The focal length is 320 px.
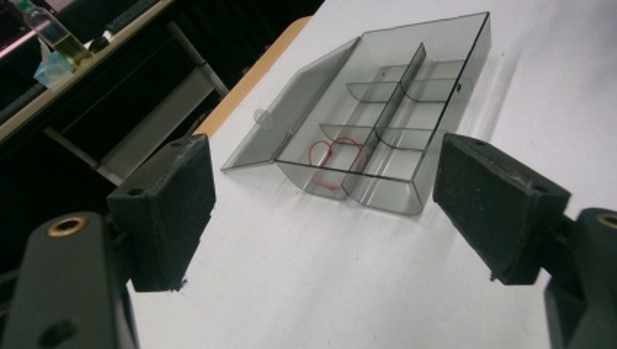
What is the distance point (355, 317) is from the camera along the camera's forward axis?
0.195 metres

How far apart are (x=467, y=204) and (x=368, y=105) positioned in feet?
0.797

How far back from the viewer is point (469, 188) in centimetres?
9.1

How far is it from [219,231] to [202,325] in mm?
87

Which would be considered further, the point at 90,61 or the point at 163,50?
the point at 163,50

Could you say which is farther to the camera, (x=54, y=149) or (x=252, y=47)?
(x=252, y=47)

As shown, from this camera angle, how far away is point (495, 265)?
0.269 feet

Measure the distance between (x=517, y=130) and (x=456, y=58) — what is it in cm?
11.1

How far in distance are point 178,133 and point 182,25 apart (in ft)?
1.880

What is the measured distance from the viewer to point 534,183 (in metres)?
0.073

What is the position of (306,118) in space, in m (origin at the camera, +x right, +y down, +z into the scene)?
(-0.001, -0.051, 0.287)

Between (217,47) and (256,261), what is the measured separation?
182.0 centimetres

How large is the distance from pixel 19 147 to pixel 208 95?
3.310ft

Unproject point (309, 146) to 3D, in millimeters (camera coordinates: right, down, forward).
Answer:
(2, -26, 290)

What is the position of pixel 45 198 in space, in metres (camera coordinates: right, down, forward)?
(-1.169, 0.109, 1.397)

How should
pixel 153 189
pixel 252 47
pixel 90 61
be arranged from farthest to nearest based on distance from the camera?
1. pixel 252 47
2. pixel 90 61
3. pixel 153 189

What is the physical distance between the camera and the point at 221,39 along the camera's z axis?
1.827 m

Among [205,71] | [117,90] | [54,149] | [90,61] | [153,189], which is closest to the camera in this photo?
[153,189]

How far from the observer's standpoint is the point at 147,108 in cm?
164.8

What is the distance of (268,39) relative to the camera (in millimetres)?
2028

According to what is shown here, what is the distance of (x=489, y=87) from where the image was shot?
0.265 meters

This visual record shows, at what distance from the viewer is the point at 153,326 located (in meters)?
0.266

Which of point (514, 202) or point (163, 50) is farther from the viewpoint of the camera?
point (163, 50)
